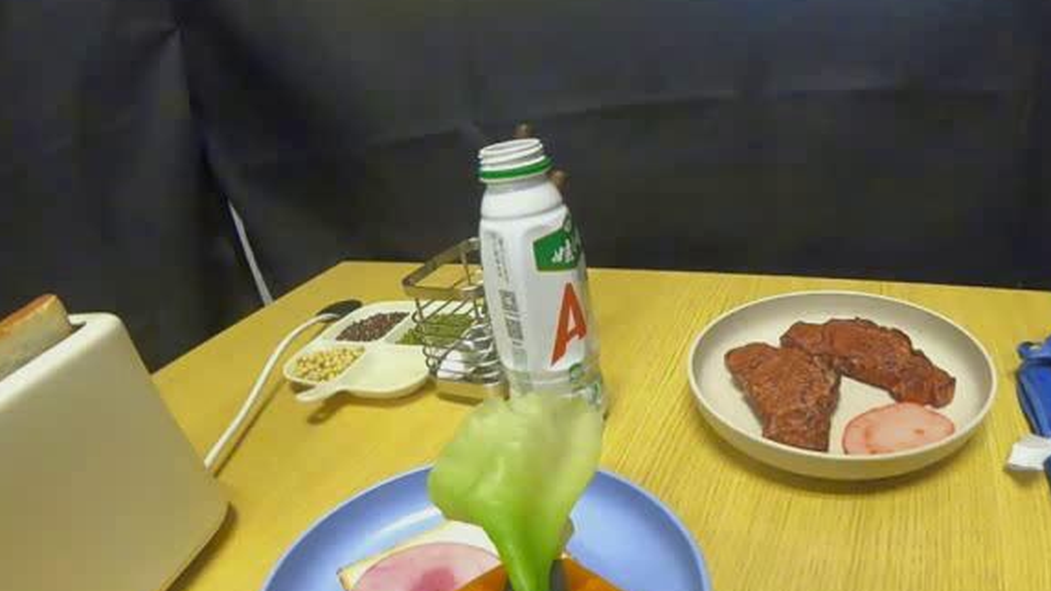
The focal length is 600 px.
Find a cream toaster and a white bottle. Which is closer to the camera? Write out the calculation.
Cream toaster: at (45, 514), depth ≈ 20.9 cm
White bottle: at (541, 283), depth ≈ 33.2 cm
Comparison: 20.9 < 33.2
Closer to the camera: cream toaster
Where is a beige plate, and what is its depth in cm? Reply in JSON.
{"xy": [954, 375], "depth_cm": 34.1}
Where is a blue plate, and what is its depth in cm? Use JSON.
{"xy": [651, 544], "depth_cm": 26.6}
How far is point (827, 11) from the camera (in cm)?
45.9
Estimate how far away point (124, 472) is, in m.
0.260
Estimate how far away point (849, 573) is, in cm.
23.9
